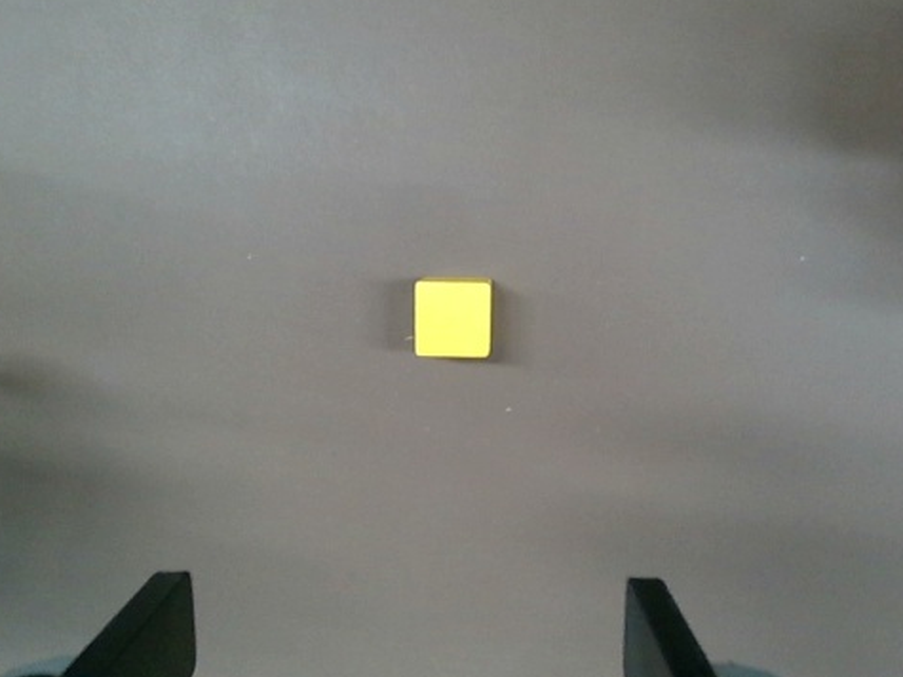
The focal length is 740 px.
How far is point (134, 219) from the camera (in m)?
0.540
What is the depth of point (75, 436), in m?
0.567
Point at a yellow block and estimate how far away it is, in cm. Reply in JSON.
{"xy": [453, 307], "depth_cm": 50.7}
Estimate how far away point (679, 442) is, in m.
0.540
